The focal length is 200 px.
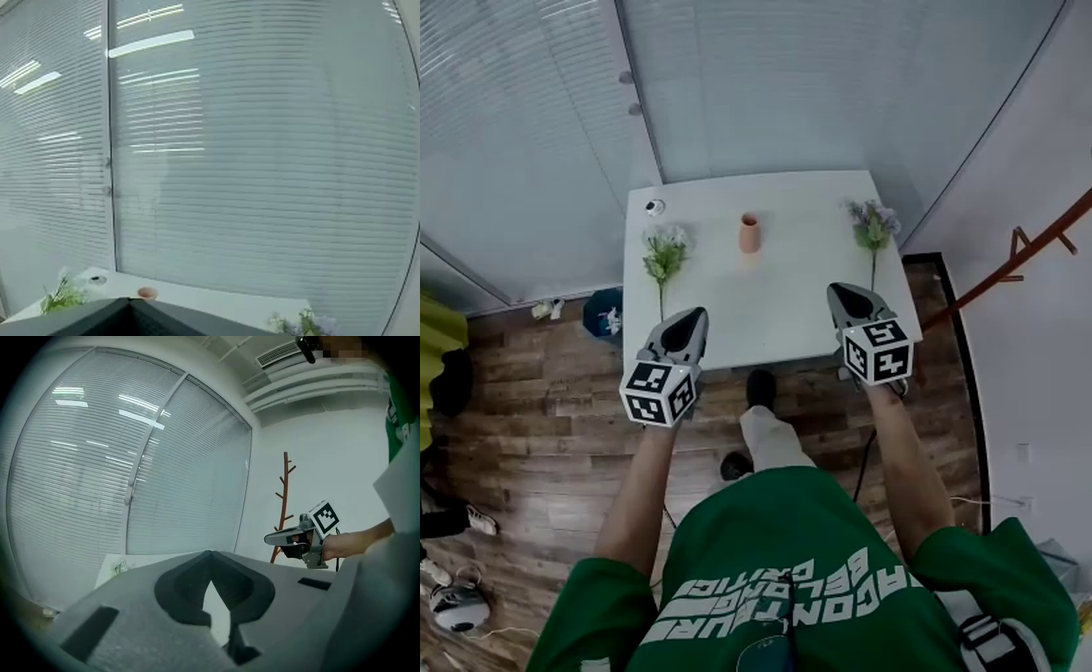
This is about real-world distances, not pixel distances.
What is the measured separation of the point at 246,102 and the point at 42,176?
34.43 inches

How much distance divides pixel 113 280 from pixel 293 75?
0.896m

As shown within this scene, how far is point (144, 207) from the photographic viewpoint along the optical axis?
66.5 cm

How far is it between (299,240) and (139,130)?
2.033 feet

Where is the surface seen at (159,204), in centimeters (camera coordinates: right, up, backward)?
(-16.5, -12.3, -66.1)

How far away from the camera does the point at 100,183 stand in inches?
26.51

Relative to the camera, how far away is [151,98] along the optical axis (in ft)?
2.189

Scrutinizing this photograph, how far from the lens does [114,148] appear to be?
676 mm

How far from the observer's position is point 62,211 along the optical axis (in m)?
0.692

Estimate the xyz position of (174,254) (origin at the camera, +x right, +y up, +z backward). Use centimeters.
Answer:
(-11.0, -29.6, -65.2)

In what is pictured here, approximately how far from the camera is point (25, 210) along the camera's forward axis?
716mm

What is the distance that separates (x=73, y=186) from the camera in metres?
0.685

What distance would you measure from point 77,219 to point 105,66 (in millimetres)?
625

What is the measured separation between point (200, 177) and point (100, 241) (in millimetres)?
461

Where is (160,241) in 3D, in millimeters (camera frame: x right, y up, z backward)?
(-160, -252, -658)

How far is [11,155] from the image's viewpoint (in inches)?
28.59

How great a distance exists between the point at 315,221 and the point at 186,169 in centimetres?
42.1

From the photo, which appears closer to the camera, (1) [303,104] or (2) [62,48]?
(1) [303,104]

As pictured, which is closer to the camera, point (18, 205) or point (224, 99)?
point (224, 99)

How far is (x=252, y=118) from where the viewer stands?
2.082 ft

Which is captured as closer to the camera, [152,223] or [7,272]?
[152,223]
